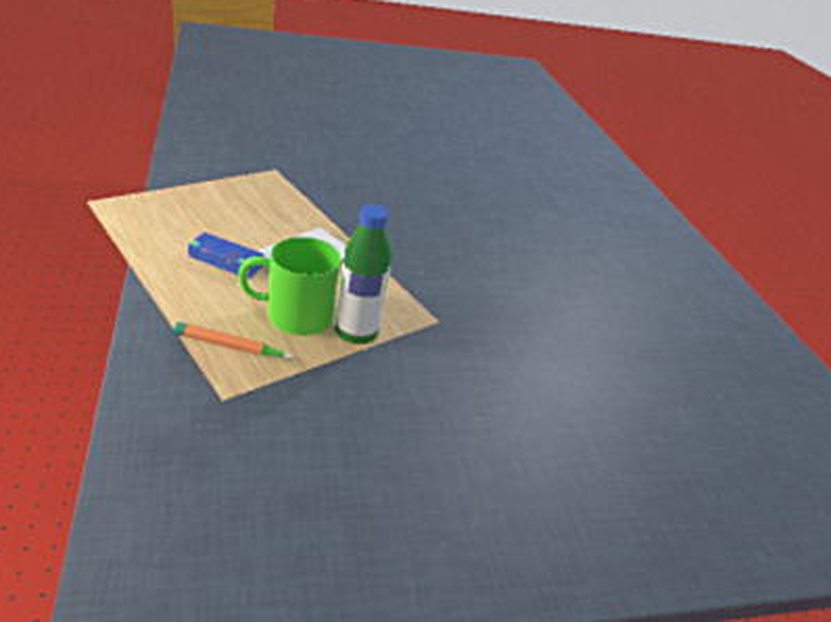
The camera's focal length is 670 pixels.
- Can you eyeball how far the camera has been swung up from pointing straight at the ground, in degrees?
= 53
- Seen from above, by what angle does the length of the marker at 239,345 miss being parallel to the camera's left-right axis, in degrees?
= 10
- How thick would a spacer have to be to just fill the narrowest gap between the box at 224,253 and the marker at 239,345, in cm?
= 12.1
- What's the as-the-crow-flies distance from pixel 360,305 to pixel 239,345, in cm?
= 14.5
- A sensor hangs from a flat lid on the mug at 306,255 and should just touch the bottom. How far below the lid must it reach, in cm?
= 8.7
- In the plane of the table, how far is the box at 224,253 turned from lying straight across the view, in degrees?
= 21
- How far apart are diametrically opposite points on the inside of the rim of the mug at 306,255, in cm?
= 8.0
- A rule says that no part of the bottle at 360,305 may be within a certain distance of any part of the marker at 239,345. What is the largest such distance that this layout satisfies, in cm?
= 7.3
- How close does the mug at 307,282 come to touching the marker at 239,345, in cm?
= 4.0
